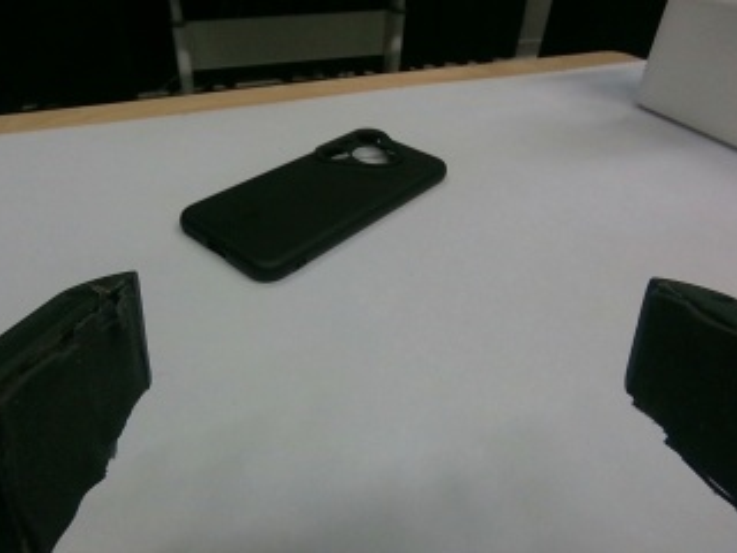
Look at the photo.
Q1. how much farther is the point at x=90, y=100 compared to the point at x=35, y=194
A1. 1329 millimetres

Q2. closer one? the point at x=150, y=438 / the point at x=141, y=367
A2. the point at x=141, y=367

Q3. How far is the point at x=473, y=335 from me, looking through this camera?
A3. 225 millimetres

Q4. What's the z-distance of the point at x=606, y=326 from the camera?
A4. 237 millimetres

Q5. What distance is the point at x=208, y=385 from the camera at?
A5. 191 millimetres

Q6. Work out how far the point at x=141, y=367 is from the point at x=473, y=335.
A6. 165 millimetres

